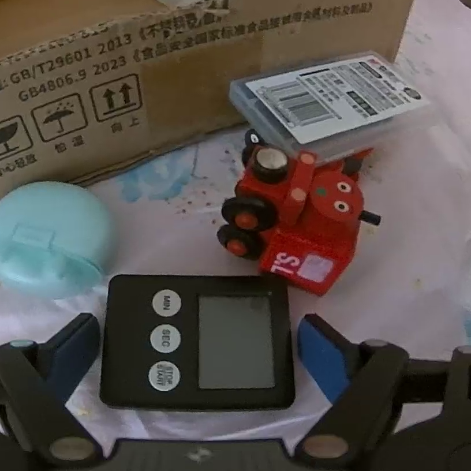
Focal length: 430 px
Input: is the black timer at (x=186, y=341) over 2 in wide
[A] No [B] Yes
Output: B
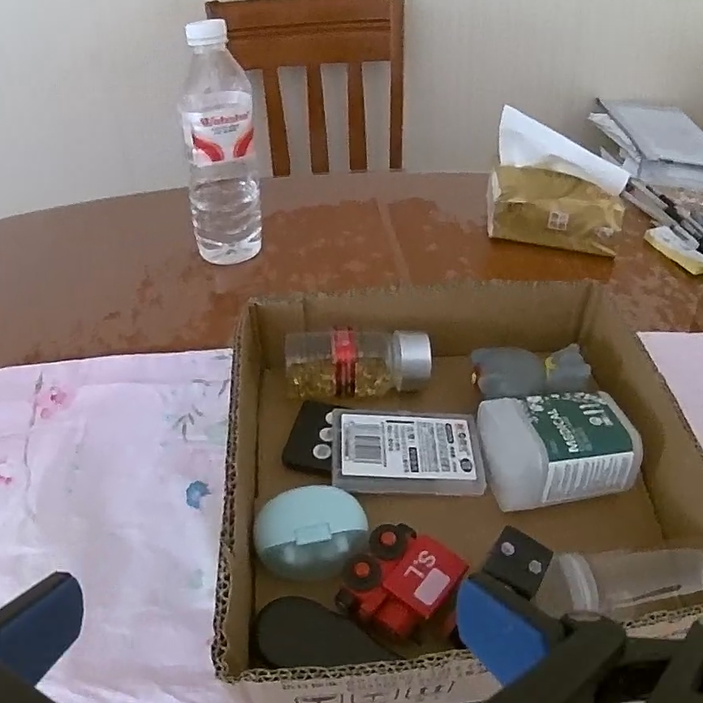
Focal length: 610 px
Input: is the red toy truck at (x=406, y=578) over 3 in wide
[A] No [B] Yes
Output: A
